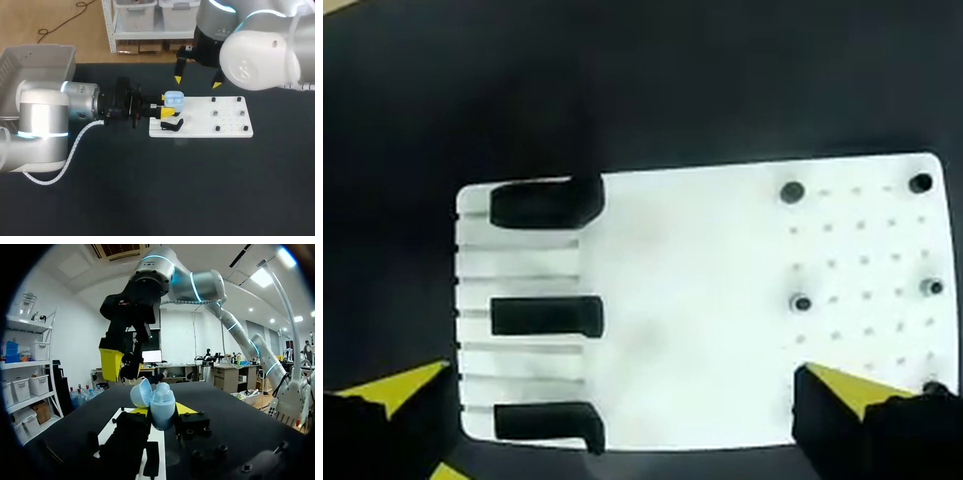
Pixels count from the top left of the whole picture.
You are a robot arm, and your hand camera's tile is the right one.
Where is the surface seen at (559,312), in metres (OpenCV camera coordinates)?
(-0.043, 0.038, 0.241)

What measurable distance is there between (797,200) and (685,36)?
125 mm

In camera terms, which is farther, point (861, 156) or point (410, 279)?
point (410, 279)

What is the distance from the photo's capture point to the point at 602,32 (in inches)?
11.18

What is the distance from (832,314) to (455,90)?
0.279 meters

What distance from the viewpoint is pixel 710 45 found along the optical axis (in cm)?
27.2

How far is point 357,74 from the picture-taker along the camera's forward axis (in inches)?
12.28

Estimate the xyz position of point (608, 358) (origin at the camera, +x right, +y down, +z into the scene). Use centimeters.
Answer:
(-1.9, 6.6, 25.3)

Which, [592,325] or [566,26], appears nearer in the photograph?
[592,325]

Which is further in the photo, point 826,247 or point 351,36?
point 351,36

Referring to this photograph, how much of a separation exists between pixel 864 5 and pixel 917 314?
0.659 feet

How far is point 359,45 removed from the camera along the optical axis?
31.6 centimetres

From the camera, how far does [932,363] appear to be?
22.7 centimetres

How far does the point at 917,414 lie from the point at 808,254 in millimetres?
183

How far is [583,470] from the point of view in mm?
253

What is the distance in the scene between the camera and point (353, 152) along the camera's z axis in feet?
0.991

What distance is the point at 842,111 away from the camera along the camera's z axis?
25.5 cm
